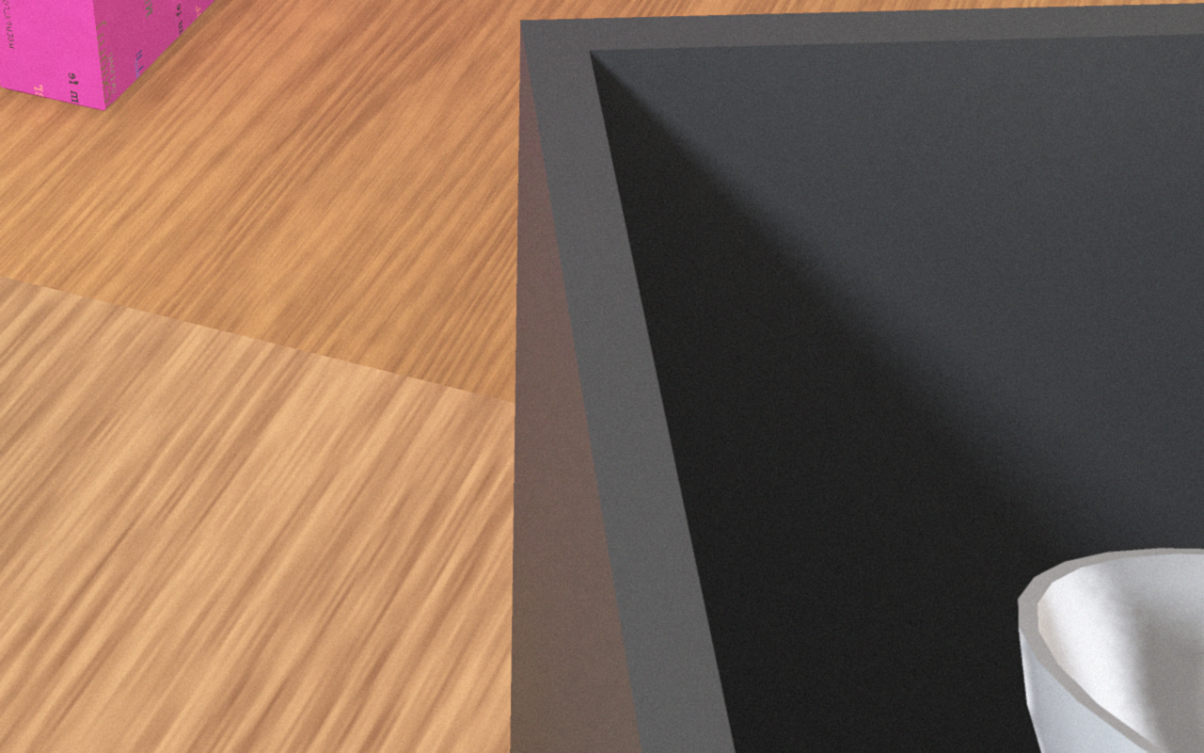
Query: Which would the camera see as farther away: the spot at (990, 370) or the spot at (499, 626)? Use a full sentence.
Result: Between the spot at (990, 370) and the spot at (499, 626), the more distant from the lens is the spot at (499, 626).
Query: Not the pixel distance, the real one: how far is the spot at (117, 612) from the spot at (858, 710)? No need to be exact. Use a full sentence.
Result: The segment joining the spot at (117, 612) and the spot at (858, 710) has a length of 0.21 metres.
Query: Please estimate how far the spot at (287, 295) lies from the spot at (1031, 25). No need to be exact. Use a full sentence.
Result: The distance of the spot at (287, 295) from the spot at (1031, 25) is about 1.43 metres.
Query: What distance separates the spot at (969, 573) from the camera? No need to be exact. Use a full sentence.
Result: The depth at the spot at (969, 573) is 0.54 metres.
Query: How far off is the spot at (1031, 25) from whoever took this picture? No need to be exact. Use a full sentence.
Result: The picture puts the spot at (1031, 25) at a depth of 0.45 metres.
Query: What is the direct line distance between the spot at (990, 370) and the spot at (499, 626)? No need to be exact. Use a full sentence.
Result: The 3D distance between the spot at (990, 370) and the spot at (499, 626) comes to 0.18 metres.
